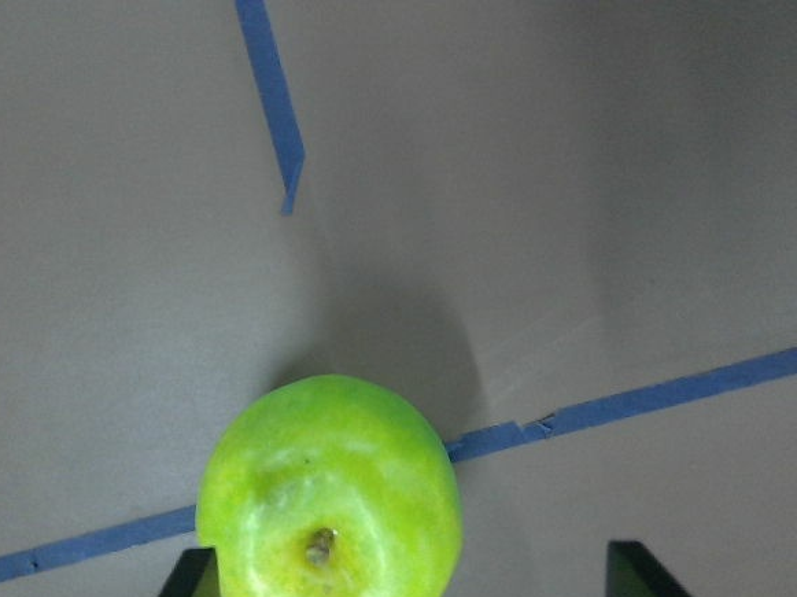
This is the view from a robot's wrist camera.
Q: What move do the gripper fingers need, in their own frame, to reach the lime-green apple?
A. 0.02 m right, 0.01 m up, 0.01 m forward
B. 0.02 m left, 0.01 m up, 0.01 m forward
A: B
